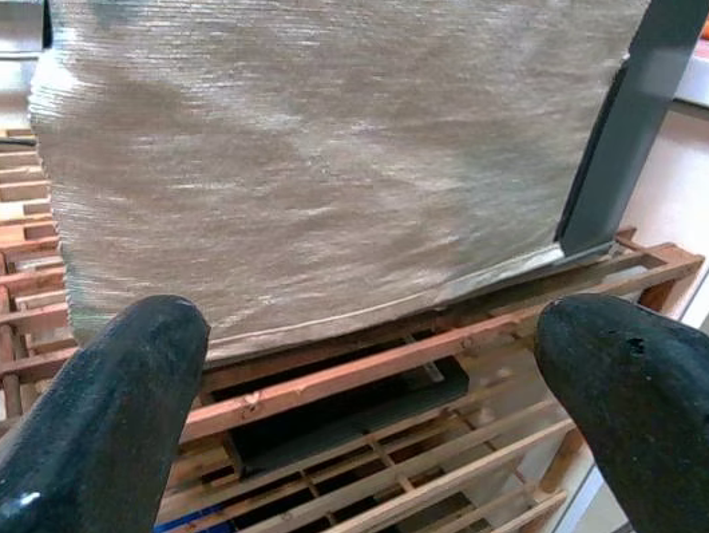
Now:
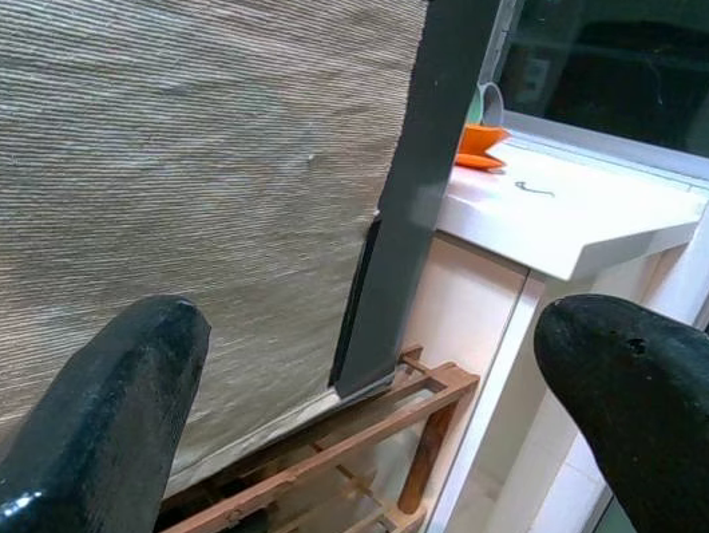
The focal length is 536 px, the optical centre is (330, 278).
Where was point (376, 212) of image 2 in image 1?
[626, 56]
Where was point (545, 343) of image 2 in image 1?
on the gripper
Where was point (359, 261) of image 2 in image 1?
[600, 111]
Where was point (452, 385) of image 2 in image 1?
[673, 261]
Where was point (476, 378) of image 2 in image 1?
[701, 258]
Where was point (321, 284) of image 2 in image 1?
[564, 130]
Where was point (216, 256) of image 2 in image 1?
[483, 86]
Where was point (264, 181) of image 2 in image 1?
[532, 13]
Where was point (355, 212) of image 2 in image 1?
[605, 54]
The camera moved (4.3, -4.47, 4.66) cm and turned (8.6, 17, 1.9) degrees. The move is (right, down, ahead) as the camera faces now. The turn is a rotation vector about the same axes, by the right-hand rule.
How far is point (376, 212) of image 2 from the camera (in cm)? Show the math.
In image 1: (626, 56)
Lens distortion: small
Corrected for the turn = (626, 56) rotated by (-8.6, -17, -1.9) degrees = (429, 157)
Shift in y = 157 - 212 = -55 px
Pixels from centre = 157 - 278 = -121 px
Depth = (focal length * move down - pixels from centre * move ahead) / shift = (536 * (-4.47) - (-121) * 4.66) / (-55) = (-2395.92 - (-563.86)) / (-55) = -1832.06 / (-55) = 33.3 cm
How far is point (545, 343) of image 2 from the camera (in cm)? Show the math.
In image 1: it moves with the camera, so can't triangulate
Depth ≈ 9.9 cm
